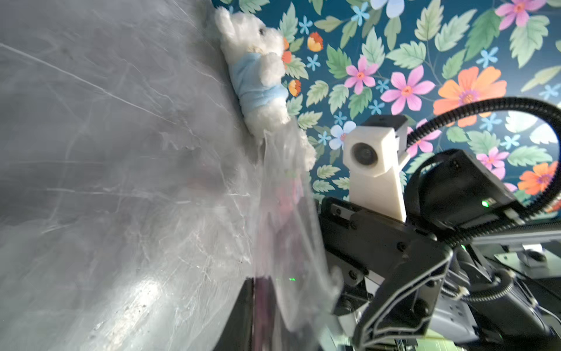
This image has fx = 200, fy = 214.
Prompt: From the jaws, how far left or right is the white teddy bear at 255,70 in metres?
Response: 0.027 left

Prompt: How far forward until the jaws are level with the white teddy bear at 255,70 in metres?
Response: 0.305

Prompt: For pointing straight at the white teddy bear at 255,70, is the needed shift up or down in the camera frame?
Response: up

